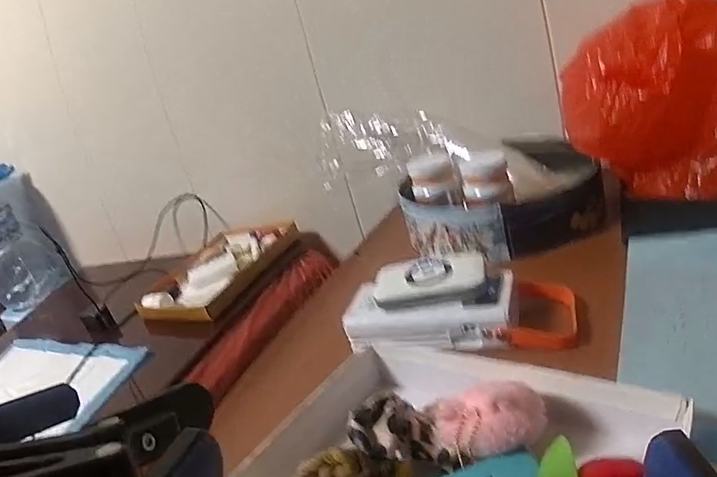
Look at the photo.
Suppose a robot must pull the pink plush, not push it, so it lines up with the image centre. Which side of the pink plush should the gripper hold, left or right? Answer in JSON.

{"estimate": "left"}

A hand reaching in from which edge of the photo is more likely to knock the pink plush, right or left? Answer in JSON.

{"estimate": "right"}

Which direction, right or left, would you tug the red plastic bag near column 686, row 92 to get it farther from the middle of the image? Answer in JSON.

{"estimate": "right"}

